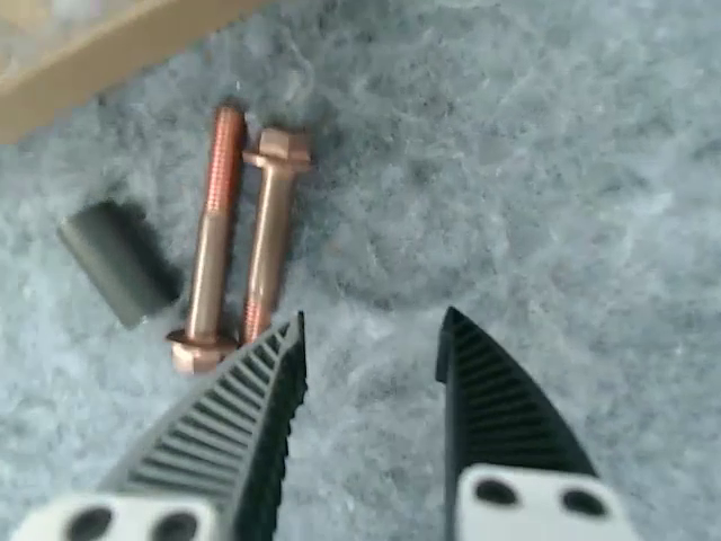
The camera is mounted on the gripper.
<question>How wide should I open the fingers to get around the loose dark sleeve seen at (116, 262)? Answer in centimetres.</question>
<answer>2</answer>
<question>Longest side of the loose dark sleeve seen at (116, 262) — how long? Answer in centimetres.</question>
<answer>4</answer>
<question>What distance separates the loose dark sleeve seen at (116, 262) from the camera? Answer in centimetres.</question>
<answer>15</answer>
